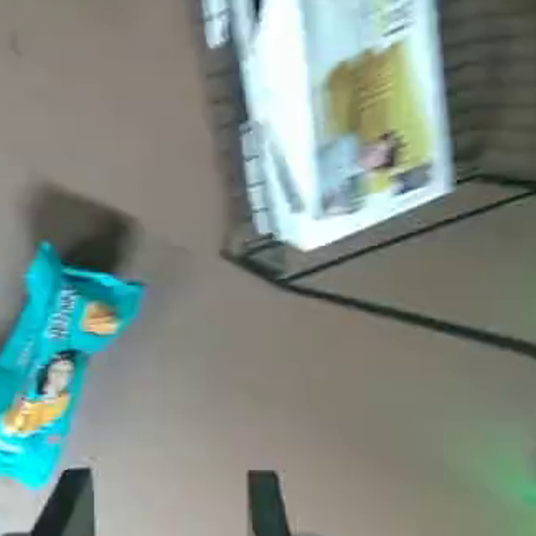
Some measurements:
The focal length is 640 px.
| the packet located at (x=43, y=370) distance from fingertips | 15 centimetres |
